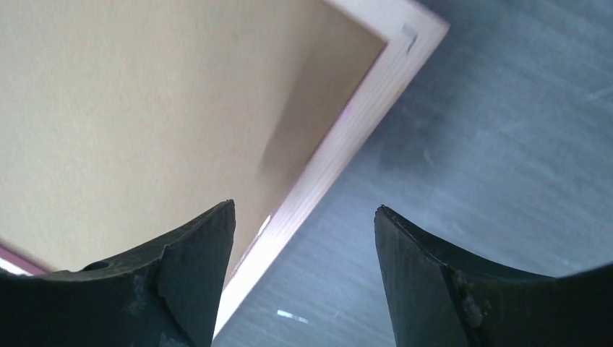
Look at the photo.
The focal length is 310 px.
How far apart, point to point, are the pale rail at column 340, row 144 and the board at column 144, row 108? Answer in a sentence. The pale rail at column 340, row 144 and the board at column 144, row 108 are 11.7 cm apart.
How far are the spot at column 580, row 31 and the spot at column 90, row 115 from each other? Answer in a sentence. The distance from the spot at column 580, row 31 to the spot at column 90, row 115 is 25.5 cm.
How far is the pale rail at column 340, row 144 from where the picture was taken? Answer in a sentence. The pale rail at column 340, row 144 is at a depth of 16.7 cm.
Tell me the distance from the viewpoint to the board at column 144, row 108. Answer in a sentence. The camera is separated from the board at column 144, row 108 by 18.4 cm.
